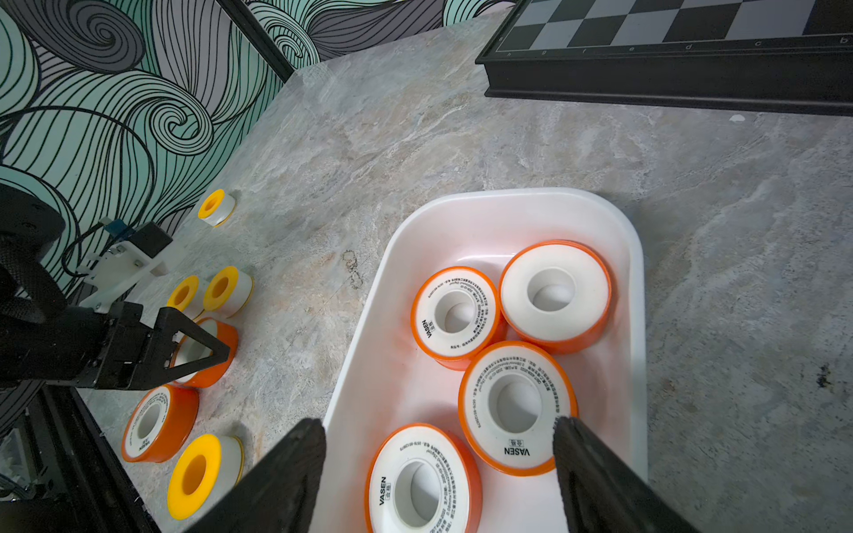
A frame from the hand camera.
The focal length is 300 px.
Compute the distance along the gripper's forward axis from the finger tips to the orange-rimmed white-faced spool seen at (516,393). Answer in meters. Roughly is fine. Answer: 0.07 meters
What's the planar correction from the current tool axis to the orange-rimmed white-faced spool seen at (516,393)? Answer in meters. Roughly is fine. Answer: 0.05 meters to the right, 0.07 meters down
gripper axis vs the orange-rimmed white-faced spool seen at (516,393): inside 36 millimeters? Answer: no
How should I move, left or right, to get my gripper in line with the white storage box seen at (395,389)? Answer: left
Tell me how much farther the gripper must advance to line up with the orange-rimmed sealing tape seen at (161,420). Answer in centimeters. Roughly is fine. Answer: 14 centimeters
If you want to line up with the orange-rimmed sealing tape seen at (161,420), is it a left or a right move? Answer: left
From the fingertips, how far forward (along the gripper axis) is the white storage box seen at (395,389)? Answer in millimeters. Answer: 95 millimeters
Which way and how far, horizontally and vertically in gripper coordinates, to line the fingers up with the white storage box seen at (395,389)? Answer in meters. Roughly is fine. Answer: 0.03 meters to the left, 0.09 meters down
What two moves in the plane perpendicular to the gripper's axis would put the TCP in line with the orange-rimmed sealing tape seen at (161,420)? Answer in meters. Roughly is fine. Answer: 0.28 meters to the left, 0.19 meters down
